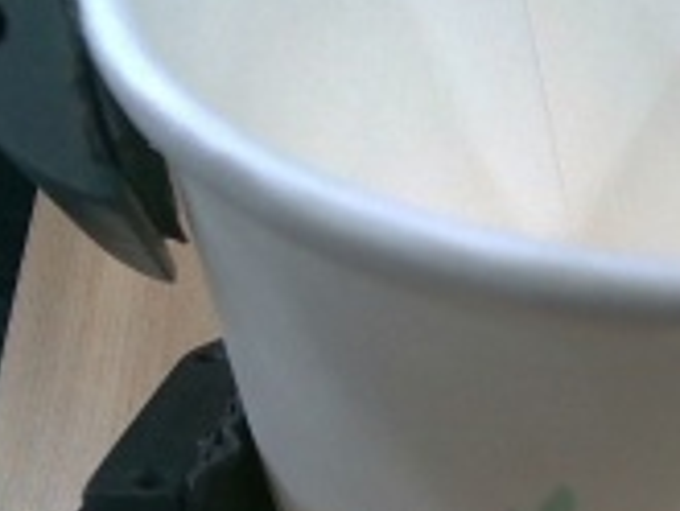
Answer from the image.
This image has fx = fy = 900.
distance camera to the cup near x=562, y=467 ... 4.5cm
distance camera to point x=265, y=43 ... 7.3cm
distance camera to point x=554, y=30 ... 8.2cm
distance camera to point x=319, y=26 ... 7.7cm
distance camera to point x=599, y=117 ... 8.5cm
distance camera to point x=591, y=59 ... 8.3cm
point x=212, y=508 depth estimate ... 7.2cm
point x=587, y=117 range from camera ... 8.5cm
